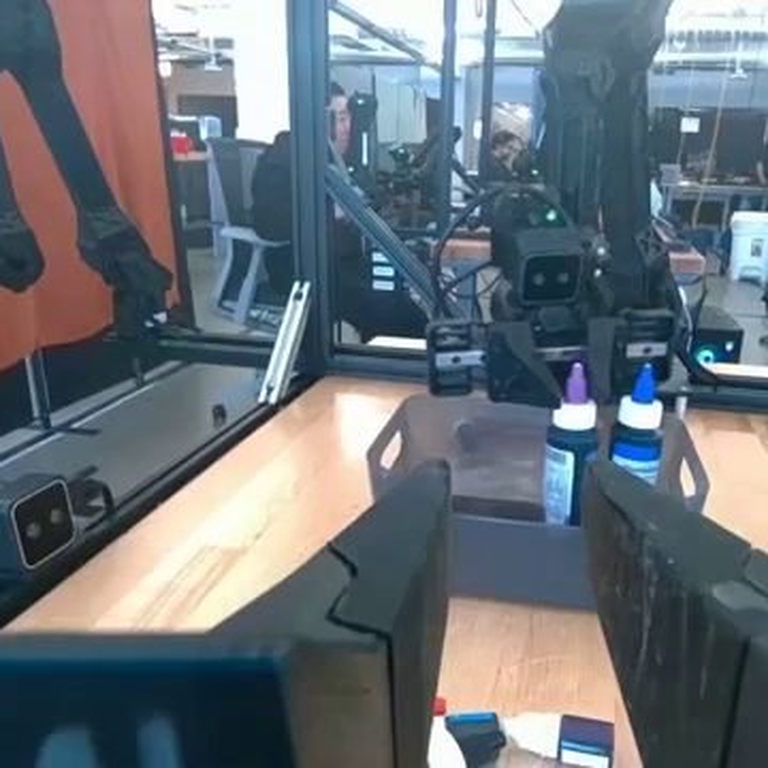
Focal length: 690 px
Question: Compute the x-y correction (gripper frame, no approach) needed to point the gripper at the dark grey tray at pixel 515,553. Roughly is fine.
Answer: 20 mm to the right and 164 mm down

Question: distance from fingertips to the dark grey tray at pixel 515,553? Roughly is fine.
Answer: approx. 278 mm

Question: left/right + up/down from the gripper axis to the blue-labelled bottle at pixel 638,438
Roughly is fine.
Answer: 102 mm to the right and 128 mm down

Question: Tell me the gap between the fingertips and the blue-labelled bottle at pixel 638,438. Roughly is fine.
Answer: approx. 338 mm

